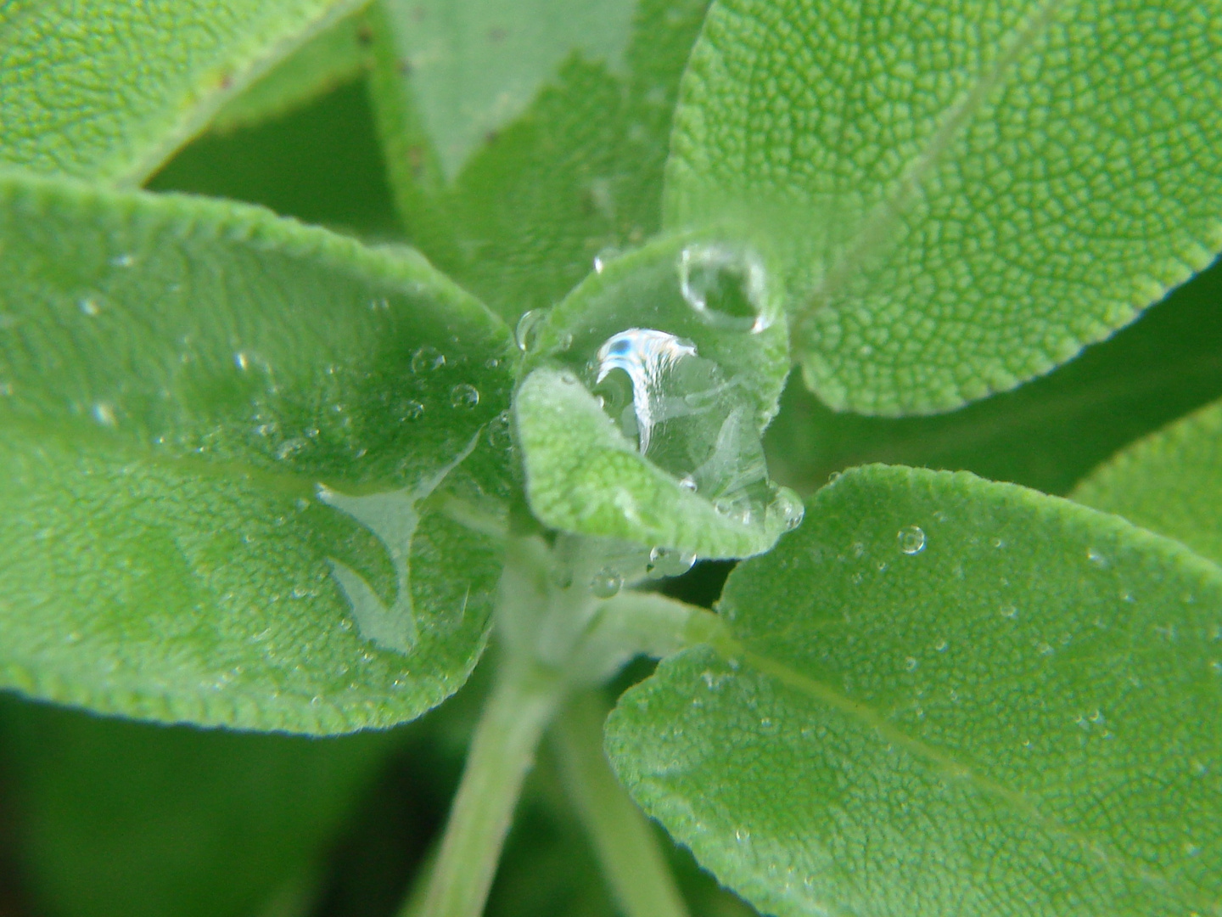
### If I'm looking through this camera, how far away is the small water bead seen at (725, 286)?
It's about 8.5 cm away.

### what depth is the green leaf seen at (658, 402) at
Depth: 8.4 cm.

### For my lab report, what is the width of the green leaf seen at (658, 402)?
Best guess: 1.1 cm.

